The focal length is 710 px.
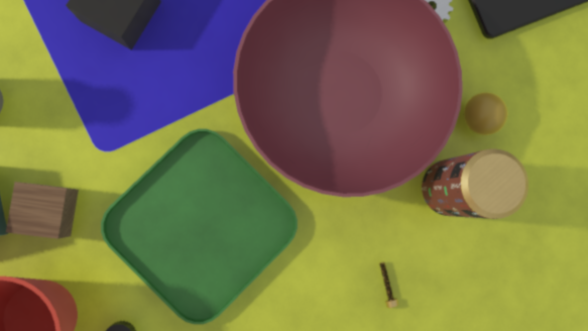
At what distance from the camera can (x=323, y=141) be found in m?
0.649

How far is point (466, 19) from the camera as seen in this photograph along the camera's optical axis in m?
0.671

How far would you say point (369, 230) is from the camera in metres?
0.654

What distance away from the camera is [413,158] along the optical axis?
2.028 ft

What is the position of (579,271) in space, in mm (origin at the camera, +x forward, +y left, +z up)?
(664, -271, -101)

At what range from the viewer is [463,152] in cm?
66.3

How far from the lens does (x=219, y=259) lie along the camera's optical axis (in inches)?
25.26

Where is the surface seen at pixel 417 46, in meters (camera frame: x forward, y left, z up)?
(0.637, -0.113, 0.108)

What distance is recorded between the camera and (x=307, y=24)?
64.3 cm

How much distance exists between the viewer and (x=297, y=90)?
652mm

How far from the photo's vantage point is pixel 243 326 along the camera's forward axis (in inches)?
25.30
